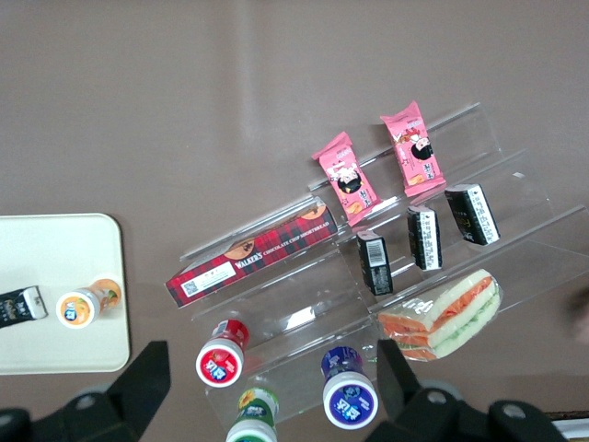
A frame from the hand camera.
**Would a rule saying the gripper must be to the left of the glossy pink packet seen at x=421, y=174, in the camera's view, be satisfied?**
yes

**Should a rope on the sandwich be pulled leftwards to centre it in the frame?**
yes

**Turning the camera which way, right or left, would succeed in moving the sandwich toward the centre of the frame?**
right

